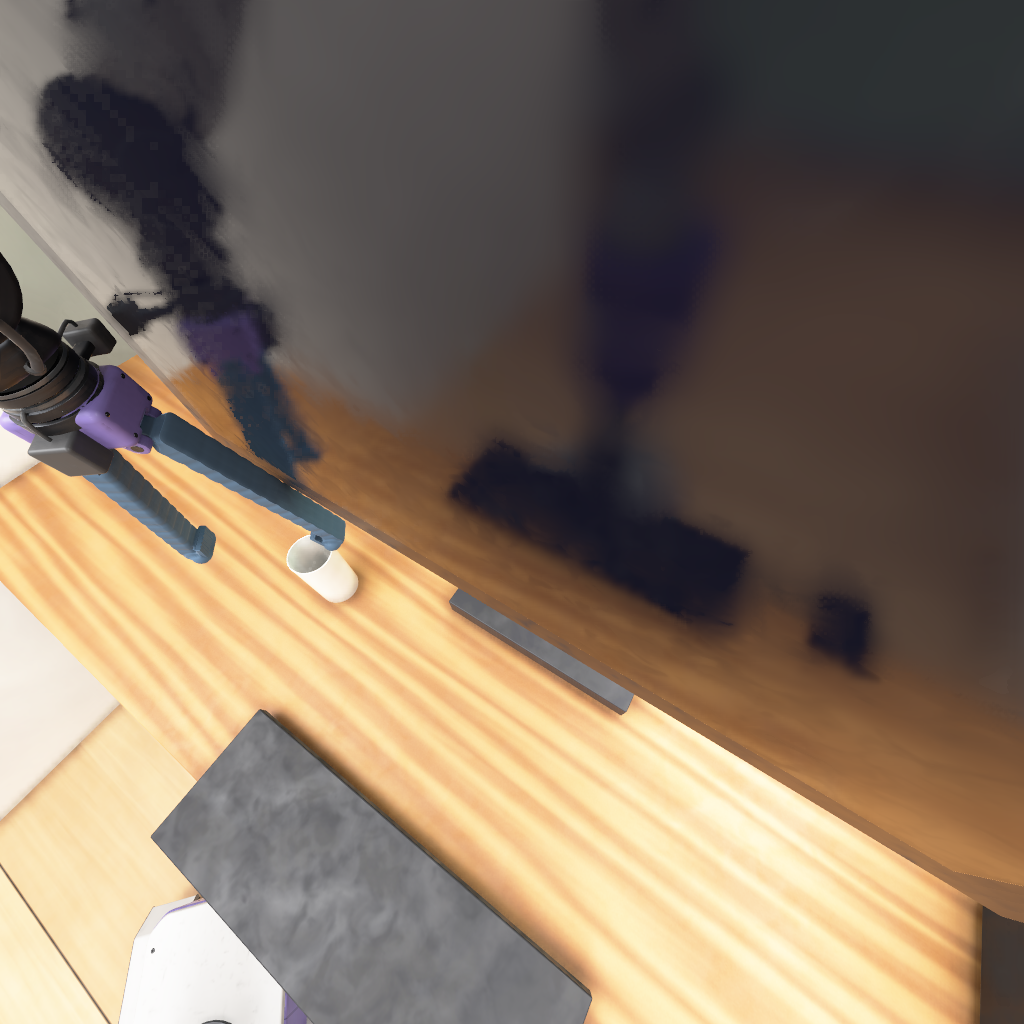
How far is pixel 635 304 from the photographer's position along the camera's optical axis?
9.9 cm

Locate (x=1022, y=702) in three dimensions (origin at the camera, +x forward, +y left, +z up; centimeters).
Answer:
(12.5, -15.3, -5.7)

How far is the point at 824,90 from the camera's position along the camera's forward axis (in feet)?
0.20

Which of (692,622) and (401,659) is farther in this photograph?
(401,659)

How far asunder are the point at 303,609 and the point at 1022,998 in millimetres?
1001

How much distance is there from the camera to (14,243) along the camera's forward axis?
144.8 cm

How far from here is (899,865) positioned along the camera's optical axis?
53.4cm

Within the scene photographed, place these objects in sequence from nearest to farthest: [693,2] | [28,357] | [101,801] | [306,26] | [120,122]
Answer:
[693,2] < [306,26] < [120,122] < [28,357] < [101,801]

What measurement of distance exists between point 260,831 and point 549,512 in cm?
64.4

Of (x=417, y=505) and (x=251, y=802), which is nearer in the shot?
(x=417, y=505)

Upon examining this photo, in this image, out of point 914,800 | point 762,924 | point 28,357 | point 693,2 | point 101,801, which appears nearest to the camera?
point 693,2

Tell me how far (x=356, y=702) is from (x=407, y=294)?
66.9 cm

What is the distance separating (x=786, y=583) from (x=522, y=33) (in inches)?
6.24

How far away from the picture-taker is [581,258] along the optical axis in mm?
98

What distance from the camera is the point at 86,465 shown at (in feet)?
1.10

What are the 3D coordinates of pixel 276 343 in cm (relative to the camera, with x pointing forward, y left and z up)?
(21.8, 12.3, 8.8)

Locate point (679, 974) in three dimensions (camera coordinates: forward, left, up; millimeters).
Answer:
(487, -195, -539)

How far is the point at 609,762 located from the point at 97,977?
147.6cm

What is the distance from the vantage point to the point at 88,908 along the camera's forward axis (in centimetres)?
110.5

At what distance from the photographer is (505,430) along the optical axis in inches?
6.50

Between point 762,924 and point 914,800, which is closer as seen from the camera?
point 914,800

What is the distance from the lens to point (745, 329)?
9.0cm

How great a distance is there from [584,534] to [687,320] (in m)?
0.11
